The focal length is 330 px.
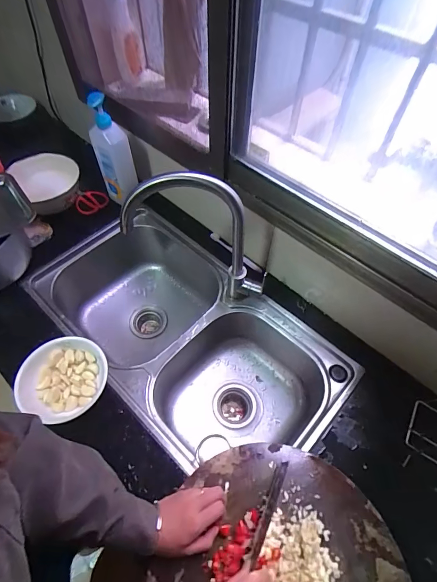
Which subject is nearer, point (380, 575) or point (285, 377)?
point (380, 575)

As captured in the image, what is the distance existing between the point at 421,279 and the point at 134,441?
0.581 meters

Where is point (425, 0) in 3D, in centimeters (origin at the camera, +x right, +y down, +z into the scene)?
(46.0, -64.8, 74.3)

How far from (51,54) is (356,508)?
1276 millimetres

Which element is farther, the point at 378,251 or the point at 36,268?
the point at 36,268

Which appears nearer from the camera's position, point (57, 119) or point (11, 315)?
point (11, 315)

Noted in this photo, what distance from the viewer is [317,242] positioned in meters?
0.659

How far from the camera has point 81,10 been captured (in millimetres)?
875

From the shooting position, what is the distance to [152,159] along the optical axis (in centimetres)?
93.5

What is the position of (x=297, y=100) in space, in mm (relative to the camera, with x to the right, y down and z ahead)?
(276, -665, 1166)

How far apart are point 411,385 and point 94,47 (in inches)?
47.38

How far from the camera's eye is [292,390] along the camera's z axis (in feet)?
2.777

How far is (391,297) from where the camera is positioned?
0.615m

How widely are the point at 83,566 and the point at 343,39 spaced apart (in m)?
1.707

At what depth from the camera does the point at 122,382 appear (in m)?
0.706

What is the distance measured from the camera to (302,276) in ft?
2.825

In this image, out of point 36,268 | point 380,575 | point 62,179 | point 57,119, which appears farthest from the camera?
point 57,119

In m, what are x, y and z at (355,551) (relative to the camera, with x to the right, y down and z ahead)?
(0.208, 0.395, 0.505)

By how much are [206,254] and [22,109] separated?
964 mm

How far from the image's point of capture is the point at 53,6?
2.611 feet

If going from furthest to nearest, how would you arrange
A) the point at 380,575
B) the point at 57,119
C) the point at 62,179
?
the point at 57,119, the point at 62,179, the point at 380,575

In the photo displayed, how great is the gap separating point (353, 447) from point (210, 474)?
27.6cm

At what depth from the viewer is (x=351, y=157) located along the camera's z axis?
76.9 cm
